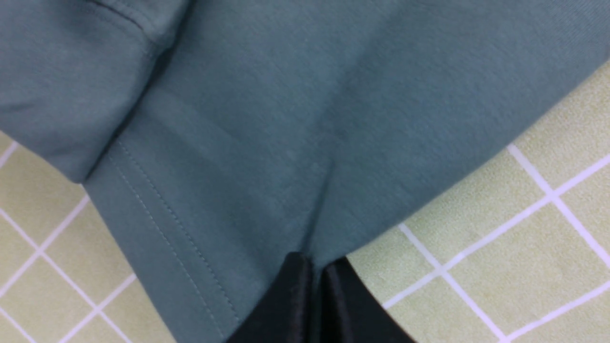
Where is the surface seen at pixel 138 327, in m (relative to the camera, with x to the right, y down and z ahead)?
(-0.081, 0.072, 0.207)

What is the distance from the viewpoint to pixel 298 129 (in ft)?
0.521

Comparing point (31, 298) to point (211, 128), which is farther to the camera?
point (31, 298)

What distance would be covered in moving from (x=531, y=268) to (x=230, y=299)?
114mm

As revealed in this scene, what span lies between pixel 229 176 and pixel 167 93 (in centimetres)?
4.0

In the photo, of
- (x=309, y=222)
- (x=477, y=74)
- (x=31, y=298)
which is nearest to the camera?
(x=477, y=74)

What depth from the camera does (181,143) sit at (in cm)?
17.0

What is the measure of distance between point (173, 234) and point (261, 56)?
0.077 meters

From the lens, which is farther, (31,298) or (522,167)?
(31,298)

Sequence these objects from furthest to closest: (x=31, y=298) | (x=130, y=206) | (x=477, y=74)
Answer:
(x=31, y=298) → (x=130, y=206) → (x=477, y=74)

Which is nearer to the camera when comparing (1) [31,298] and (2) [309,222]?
(2) [309,222]

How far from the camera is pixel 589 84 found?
141 mm

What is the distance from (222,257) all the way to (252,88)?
6.6cm

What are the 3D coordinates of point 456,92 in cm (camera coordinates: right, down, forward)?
(4.8, -2.7, 13.8)

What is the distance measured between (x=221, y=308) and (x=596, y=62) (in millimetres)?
155

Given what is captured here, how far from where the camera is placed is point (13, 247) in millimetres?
208

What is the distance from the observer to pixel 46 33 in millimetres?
153

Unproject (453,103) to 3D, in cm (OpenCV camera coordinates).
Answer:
(4.7, -2.4, 13.9)

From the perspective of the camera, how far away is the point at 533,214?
0.155m

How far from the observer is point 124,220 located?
179 millimetres

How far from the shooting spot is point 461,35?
0.137 metres

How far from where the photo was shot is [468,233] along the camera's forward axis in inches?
6.37

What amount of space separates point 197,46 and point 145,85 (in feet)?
0.086
